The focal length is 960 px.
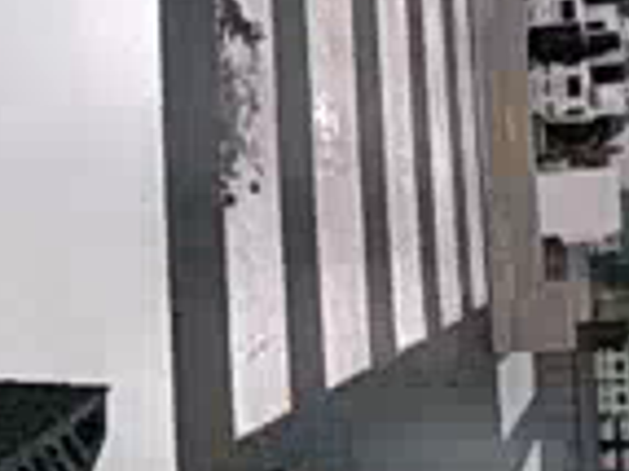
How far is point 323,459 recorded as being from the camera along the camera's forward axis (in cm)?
331.2

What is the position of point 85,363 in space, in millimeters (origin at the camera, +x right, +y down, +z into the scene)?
(-141, 78, 640)

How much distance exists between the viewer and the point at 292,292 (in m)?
3.118

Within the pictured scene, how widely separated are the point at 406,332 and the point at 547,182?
15.334 feet

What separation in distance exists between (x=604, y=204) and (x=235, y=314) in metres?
6.877

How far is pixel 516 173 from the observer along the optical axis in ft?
24.240

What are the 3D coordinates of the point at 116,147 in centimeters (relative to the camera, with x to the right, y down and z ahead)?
(-13.3, -6.2, 68.1)

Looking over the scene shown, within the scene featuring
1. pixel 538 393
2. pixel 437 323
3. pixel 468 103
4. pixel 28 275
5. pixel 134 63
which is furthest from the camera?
pixel 538 393

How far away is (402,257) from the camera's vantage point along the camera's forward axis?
4.410 meters

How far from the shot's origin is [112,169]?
67.7 cm

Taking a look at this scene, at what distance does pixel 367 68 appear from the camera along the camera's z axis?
13.286 feet

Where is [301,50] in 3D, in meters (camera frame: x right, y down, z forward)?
(-0.039, -0.635, 3.269)

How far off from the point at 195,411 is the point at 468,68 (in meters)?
4.352

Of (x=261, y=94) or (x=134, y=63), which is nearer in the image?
(x=134, y=63)

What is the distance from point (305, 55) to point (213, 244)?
101.2 centimetres

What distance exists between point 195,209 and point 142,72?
179.5 centimetres

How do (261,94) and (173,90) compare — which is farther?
(261,94)

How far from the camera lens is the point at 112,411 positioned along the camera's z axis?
66.0cm

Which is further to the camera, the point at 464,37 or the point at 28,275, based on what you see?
the point at 464,37

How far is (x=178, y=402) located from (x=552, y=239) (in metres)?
7.512

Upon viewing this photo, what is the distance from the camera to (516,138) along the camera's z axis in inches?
294.85

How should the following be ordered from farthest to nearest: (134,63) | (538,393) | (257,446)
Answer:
1. (538,393)
2. (257,446)
3. (134,63)

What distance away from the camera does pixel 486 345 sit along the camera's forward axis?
6.384 m
